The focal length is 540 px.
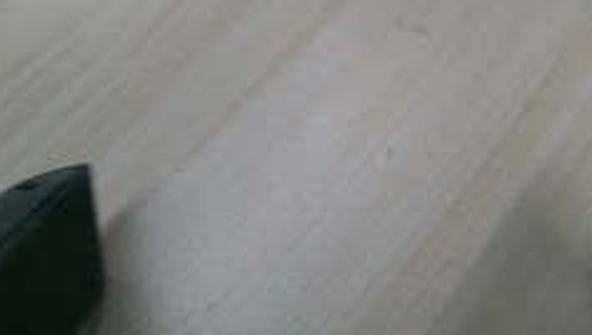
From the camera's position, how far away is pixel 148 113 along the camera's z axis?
0.366 ft

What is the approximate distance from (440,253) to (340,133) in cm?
3.0

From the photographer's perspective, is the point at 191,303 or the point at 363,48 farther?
the point at 363,48

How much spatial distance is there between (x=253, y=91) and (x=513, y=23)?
0.061 metres

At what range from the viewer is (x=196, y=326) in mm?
95

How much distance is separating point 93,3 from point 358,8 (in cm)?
6.0

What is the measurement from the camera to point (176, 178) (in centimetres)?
10.6

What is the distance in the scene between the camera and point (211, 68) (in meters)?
0.116

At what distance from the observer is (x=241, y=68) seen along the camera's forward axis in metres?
0.116

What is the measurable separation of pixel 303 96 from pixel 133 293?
51 mm

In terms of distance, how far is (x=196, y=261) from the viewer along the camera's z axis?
0.327 ft

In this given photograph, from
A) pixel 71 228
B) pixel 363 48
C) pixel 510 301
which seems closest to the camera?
pixel 71 228

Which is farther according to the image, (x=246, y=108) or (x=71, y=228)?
(x=246, y=108)

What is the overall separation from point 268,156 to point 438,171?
0.034 meters

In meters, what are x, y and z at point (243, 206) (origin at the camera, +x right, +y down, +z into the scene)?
(-0.010, 0.007, 0.104)

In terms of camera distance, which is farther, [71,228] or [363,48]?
[363,48]

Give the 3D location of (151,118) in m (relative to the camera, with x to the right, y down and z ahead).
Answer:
(-0.030, -0.010, 0.111)

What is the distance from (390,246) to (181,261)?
39 millimetres

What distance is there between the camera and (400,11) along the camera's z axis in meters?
0.123

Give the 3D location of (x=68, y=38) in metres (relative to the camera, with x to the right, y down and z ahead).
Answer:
(-0.050, -0.028, 0.119)

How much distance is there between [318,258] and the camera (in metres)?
0.100

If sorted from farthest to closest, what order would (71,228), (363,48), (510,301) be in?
(363,48) → (510,301) → (71,228)

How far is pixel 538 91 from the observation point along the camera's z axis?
11.5 cm
